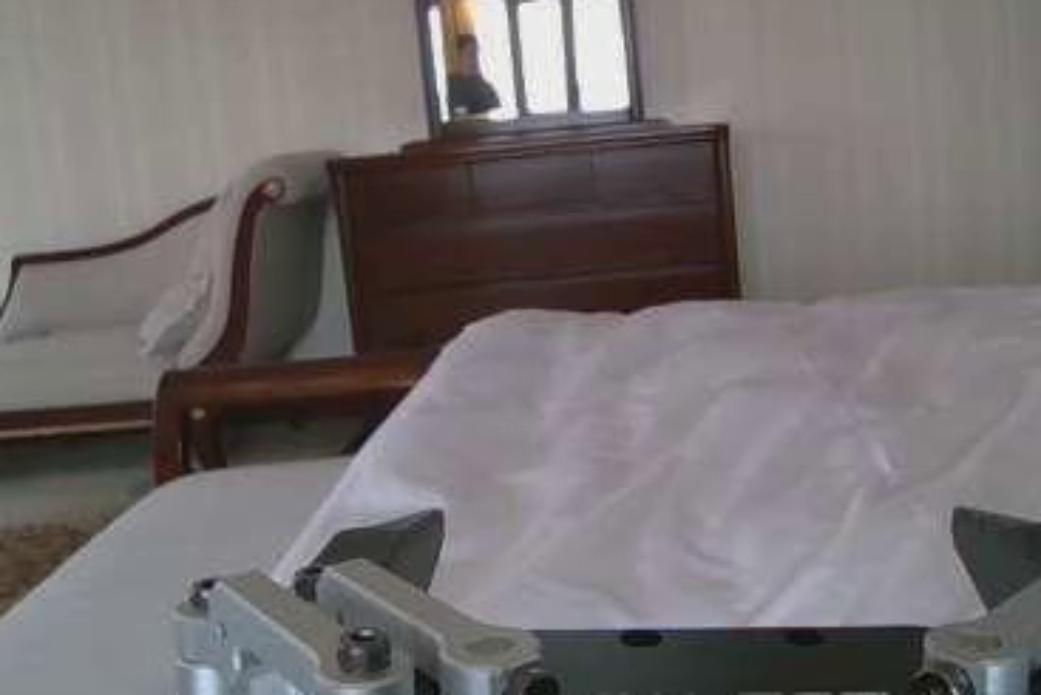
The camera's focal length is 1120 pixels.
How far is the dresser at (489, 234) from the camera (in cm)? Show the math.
Actual span ≈ 113.7 cm
Edges: (344, 254), (729, 202)
Apparent span = sqrt((729 - 344)^2 + (254 - 202)^2) = 388 px
Depth = focal length * actual span / apparent span = 1120 * 113.7 / 388 = 328.2 cm
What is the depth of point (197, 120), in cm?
366.7
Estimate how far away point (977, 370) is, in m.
1.226
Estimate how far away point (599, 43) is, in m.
3.640
